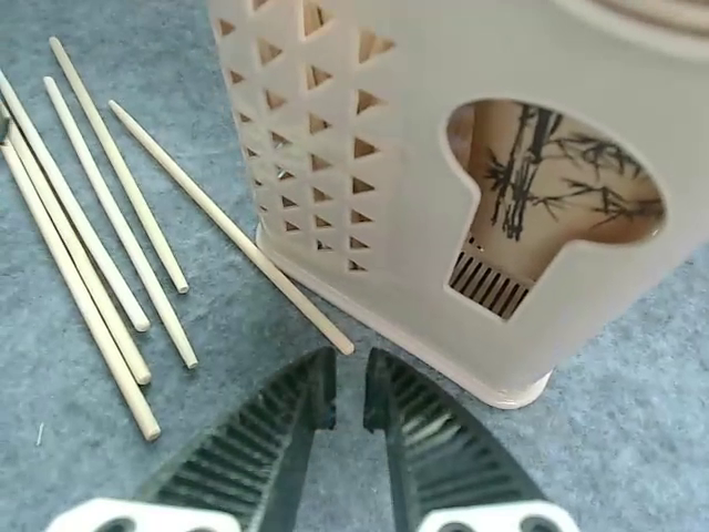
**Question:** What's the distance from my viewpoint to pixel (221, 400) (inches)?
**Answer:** Looks like 7.6 inches.

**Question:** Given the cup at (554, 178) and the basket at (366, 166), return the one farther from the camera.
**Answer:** The basket is the more distant one.

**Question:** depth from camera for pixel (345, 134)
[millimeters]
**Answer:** Roughly 134 millimeters.

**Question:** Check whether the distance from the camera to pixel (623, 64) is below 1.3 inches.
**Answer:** No

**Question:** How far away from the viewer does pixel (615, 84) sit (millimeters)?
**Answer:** Roughly 82 millimeters from the viewpoint.

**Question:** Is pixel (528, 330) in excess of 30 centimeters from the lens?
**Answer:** No

